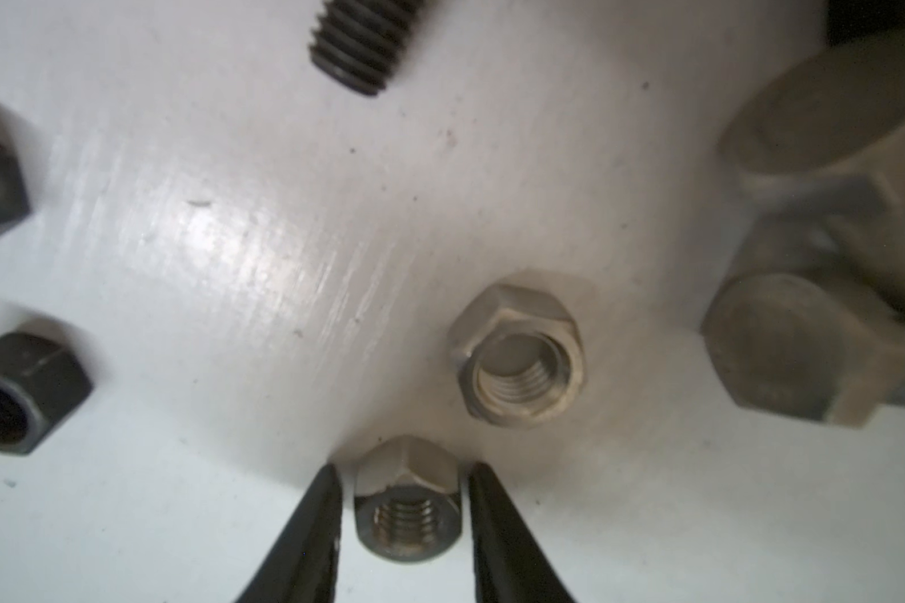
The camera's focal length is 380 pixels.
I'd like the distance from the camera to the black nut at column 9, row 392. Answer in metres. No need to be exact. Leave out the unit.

0.07

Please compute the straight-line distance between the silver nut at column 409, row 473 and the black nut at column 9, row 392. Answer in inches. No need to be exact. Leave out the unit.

3

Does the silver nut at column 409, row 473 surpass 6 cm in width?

No

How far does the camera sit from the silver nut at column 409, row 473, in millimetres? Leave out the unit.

83

